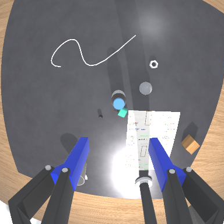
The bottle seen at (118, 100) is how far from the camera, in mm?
338
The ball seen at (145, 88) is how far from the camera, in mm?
393
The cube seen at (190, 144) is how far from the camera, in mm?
445
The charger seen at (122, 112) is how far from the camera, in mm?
440
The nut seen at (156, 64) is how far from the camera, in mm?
397
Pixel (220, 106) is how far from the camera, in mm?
1287
